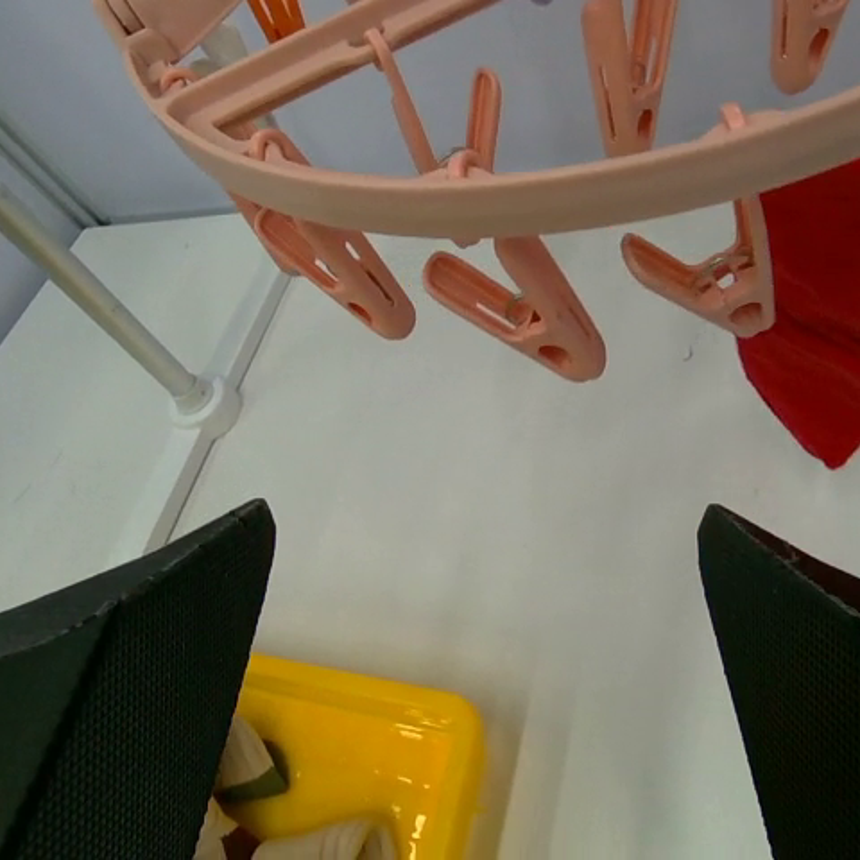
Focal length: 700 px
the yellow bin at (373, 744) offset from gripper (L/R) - left: 7.3 centimetres
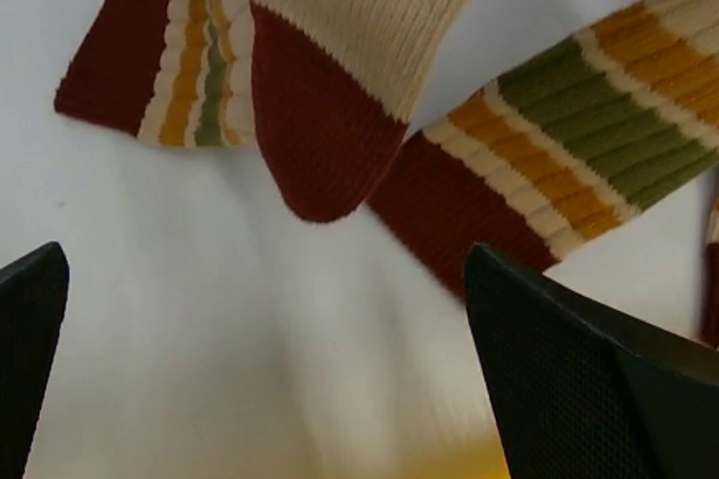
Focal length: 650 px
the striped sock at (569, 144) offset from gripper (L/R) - right: 9.8 centimetres
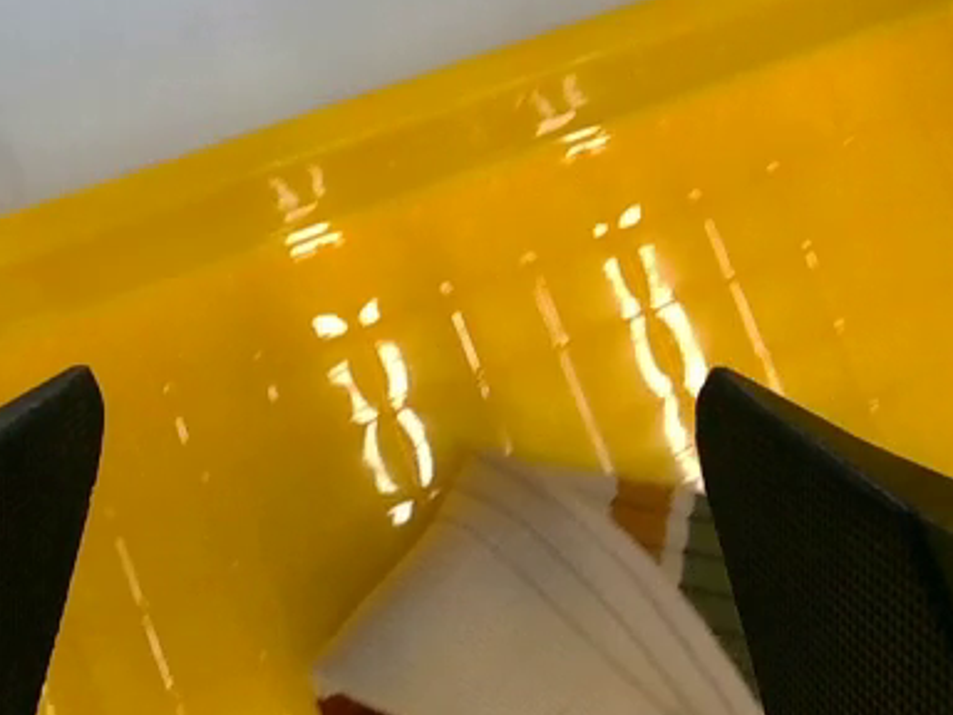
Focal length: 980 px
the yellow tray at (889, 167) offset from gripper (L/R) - right: 15.0 centimetres
